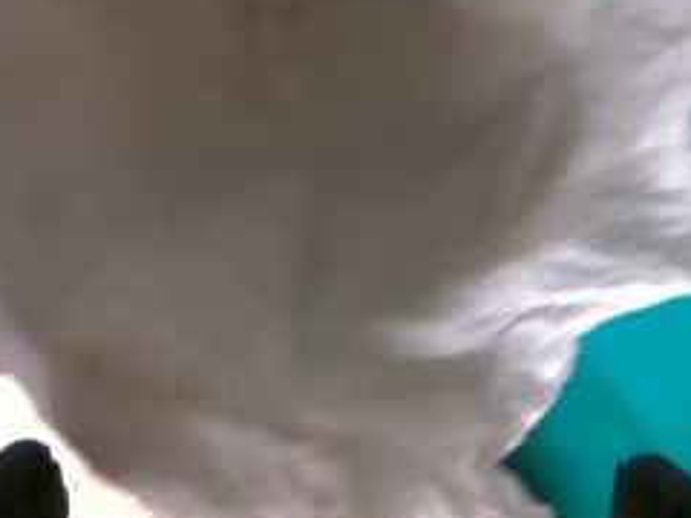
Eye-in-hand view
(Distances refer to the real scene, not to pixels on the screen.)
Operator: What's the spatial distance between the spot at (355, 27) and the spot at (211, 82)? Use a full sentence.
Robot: The direct distance between the spot at (355, 27) and the spot at (211, 82) works out to 0.019 m.
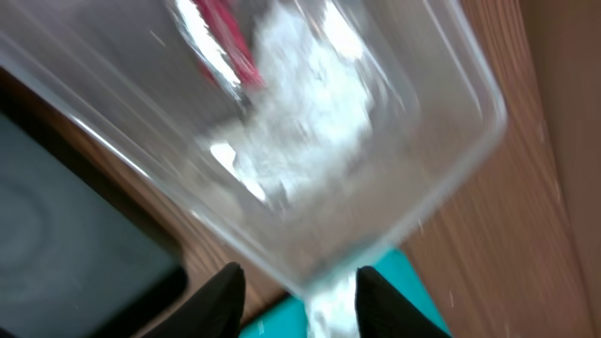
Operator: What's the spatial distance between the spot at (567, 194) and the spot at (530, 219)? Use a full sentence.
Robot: The direct distance between the spot at (567, 194) and the spot at (530, 219) works out to 0.057 m.
